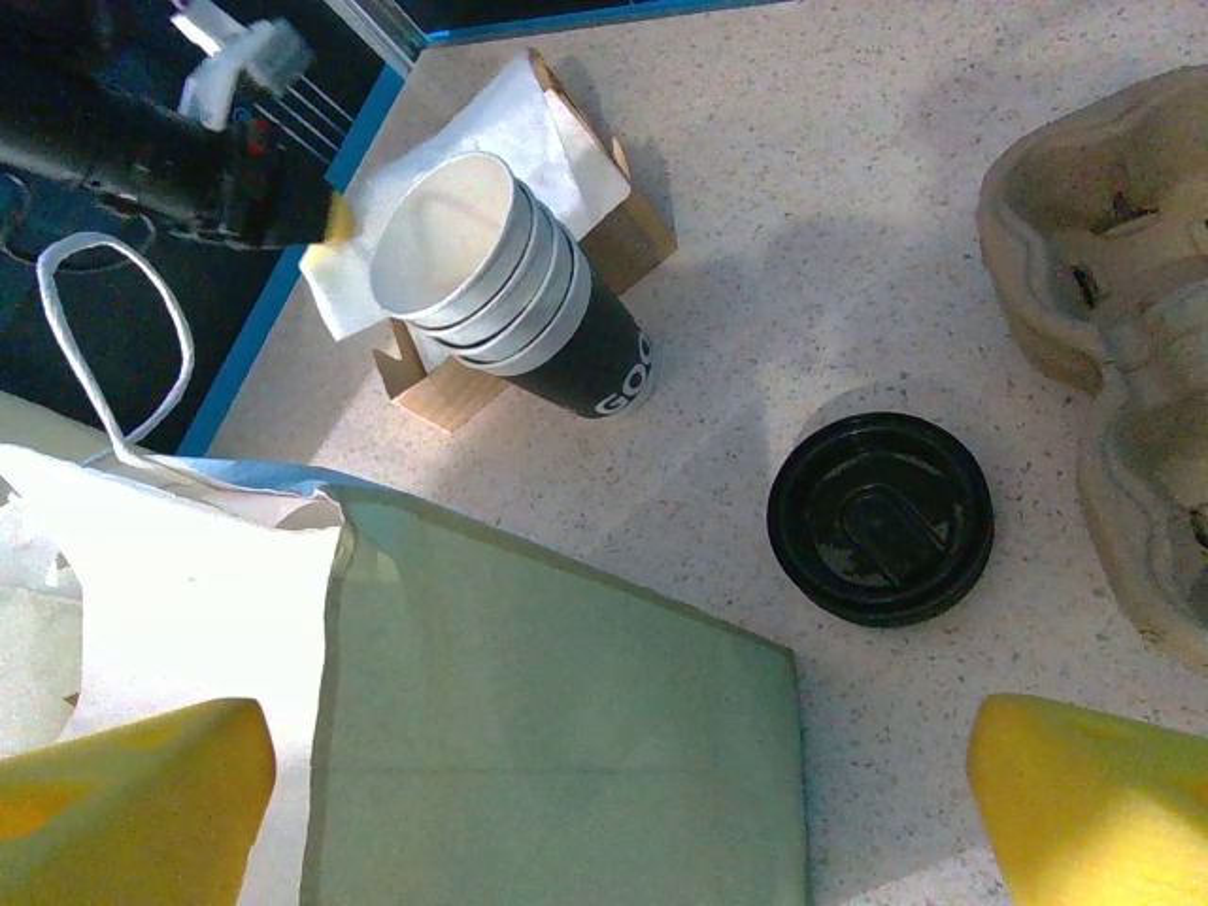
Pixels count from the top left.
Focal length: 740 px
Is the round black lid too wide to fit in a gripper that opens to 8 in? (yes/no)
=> no
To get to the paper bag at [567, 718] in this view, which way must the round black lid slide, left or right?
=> left
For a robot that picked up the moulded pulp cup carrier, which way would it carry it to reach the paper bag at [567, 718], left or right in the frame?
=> left
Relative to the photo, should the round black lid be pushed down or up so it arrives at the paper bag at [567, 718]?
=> down
